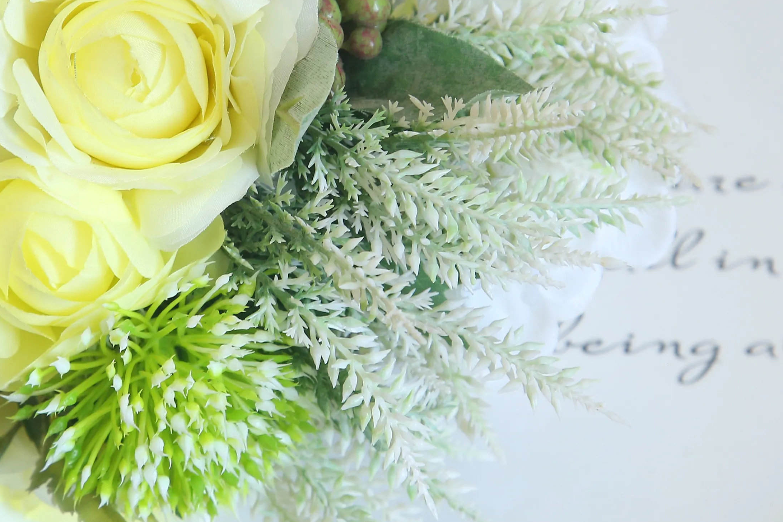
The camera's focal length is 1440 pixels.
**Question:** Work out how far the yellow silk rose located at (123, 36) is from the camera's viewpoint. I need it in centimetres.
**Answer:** 26.1 centimetres.

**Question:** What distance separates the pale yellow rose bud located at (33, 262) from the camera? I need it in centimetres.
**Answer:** 26.8 centimetres.

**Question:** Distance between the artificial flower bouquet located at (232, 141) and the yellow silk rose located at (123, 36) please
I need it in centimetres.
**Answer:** 2.9 centimetres.

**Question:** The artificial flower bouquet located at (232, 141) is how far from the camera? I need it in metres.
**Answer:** 0.270 metres.

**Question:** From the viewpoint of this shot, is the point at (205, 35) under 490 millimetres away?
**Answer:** Yes.

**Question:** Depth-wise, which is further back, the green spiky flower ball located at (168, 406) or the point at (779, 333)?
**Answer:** The point at (779, 333).

